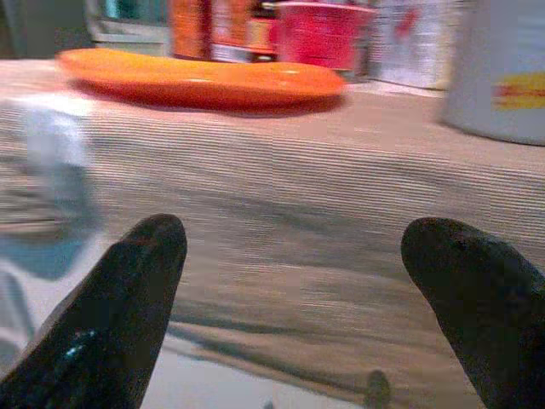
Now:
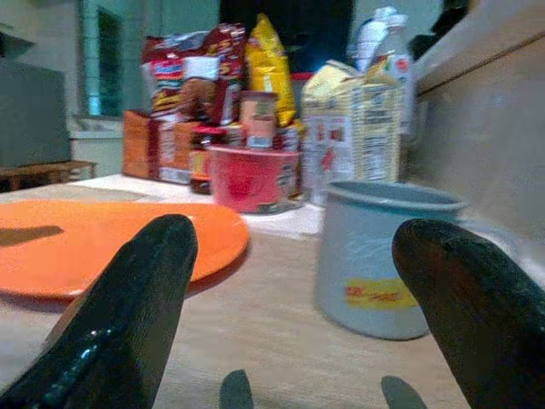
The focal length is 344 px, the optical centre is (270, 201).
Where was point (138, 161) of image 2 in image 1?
[189, 39]
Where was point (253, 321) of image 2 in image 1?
[389, 130]
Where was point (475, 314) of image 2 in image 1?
on the gripper
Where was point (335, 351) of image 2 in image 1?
[489, 149]
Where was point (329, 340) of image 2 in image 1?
[478, 143]
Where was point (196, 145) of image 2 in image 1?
[254, 12]
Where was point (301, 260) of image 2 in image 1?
[403, 104]
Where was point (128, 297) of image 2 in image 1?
on the gripper
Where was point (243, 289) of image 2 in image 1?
[361, 114]
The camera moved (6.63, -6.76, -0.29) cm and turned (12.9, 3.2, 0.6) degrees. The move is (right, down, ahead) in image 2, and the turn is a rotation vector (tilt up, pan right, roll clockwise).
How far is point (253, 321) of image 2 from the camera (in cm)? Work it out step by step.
In image 1: (389, 130)
Lens distortion: small
Corrected for the turn = (389, 130) rotated by (-12.9, -3.2, -0.6) degrees = (365, 208)
Shift in y = 208 − 321 = -113 px
Pixels from centre = 208 − 201 = 7 px
Depth = (focal length × move down − pixels from centre × move ahead) / shift = (344 × (-6.76) − 7 × (-0.29)) / (-113) = (-2325.44 − (-2.03)) / (-113) = -2323.41 / (-113) = 20.6 cm
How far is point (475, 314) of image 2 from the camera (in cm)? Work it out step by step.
In image 1: it moves with the camera, so can't triangulate
Estimated depth ≈ 6.7 cm
